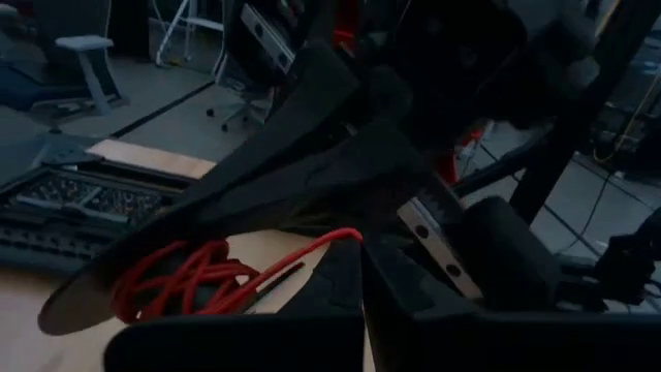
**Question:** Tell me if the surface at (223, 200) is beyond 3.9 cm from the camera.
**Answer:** Yes

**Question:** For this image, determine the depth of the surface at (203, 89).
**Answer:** About 384.0 cm

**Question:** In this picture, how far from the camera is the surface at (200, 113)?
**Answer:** About 314.6 cm

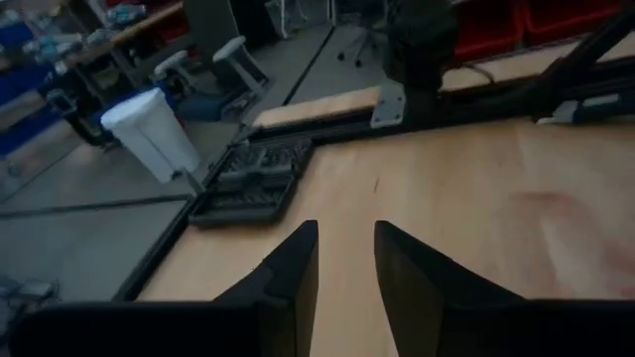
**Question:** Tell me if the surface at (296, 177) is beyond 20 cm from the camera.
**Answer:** Yes

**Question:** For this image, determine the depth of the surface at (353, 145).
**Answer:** About 51.7 cm

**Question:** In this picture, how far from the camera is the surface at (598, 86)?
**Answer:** About 38.5 cm

